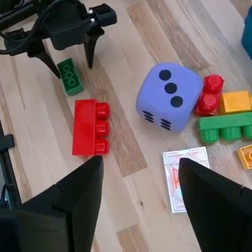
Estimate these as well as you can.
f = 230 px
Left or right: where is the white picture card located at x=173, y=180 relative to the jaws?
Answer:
right
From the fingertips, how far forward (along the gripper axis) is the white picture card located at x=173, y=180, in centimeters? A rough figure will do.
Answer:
20
